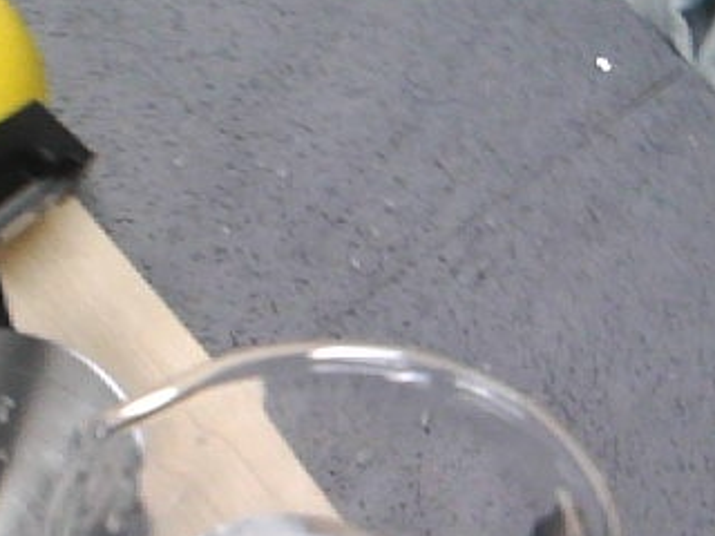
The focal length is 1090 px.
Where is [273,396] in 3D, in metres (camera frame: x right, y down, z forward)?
(-0.009, 0.013, 0.113)

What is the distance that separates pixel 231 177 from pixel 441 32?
145mm

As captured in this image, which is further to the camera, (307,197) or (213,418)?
(307,197)

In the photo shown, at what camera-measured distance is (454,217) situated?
0.451 meters

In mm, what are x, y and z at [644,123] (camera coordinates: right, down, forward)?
(137, -69, 529)

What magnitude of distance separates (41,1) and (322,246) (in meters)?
0.145

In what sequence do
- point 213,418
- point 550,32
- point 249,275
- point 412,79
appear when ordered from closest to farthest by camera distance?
point 213,418, point 249,275, point 412,79, point 550,32

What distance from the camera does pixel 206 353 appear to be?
1.154 feet

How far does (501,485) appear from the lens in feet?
0.390

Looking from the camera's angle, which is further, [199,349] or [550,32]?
[550,32]

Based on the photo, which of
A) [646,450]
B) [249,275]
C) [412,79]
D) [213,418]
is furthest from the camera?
[412,79]

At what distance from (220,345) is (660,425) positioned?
180 mm

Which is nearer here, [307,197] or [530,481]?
[530,481]

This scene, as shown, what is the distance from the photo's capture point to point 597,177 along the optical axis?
497mm

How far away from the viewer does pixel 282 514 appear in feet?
0.486

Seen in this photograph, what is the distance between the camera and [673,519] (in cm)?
41.2

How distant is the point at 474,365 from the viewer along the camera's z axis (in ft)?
1.363

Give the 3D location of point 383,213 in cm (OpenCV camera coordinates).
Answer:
(1.0, -2.2, 43.7)

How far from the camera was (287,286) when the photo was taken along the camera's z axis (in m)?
0.401

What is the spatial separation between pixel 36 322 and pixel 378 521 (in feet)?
0.718

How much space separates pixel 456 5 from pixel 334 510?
394 mm

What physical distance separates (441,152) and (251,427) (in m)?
0.360

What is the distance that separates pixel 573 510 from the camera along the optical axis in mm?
108
